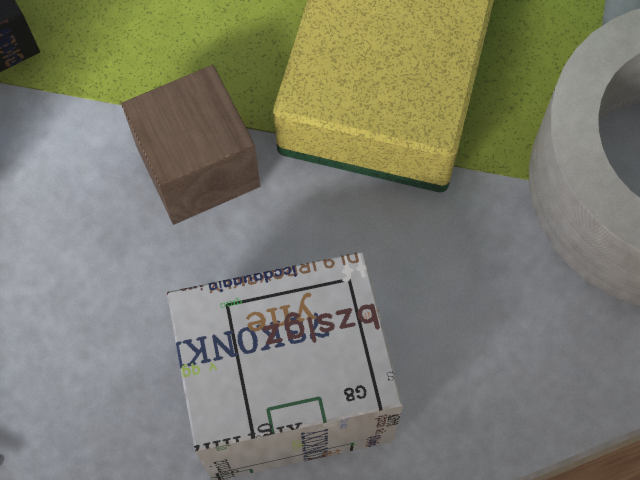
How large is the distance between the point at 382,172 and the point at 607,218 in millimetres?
97

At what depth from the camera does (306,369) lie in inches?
14.20

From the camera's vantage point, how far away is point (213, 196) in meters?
0.44

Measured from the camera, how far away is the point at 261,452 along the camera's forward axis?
1.235ft

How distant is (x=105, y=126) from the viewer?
46.3 cm

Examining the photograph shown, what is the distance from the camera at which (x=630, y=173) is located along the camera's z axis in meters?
0.45

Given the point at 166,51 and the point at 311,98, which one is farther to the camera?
the point at 166,51

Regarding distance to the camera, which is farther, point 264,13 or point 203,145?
point 264,13

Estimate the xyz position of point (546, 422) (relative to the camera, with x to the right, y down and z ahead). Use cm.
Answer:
(8.6, 6.9, 41.5)

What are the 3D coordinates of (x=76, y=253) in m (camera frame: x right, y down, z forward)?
(-0.098, 0.005, 0.441)

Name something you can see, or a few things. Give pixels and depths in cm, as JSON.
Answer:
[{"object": "cube", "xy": [193, 143], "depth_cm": 41.4}]

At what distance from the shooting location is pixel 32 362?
425 mm

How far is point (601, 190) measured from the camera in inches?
15.61

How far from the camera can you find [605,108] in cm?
45.2

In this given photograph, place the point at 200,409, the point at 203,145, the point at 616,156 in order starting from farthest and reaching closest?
the point at 616,156, the point at 203,145, the point at 200,409

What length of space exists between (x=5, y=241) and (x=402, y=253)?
161mm

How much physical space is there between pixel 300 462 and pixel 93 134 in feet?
0.54
